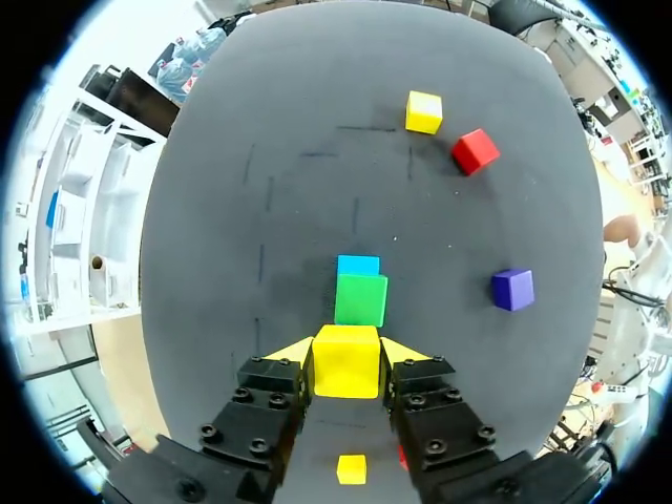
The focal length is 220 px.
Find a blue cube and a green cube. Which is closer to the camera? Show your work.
Blue cube: pixel (357, 266), depth ~ 15.9 cm
Green cube: pixel (362, 299), depth ~ 12.9 cm
Depths: 12.9 < 15.9
Closer: green cube
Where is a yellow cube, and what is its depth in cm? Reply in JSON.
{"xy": [347, 360], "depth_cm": 9.7}
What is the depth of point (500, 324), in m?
0.173
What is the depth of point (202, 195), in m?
0.206
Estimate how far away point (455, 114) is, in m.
0.183
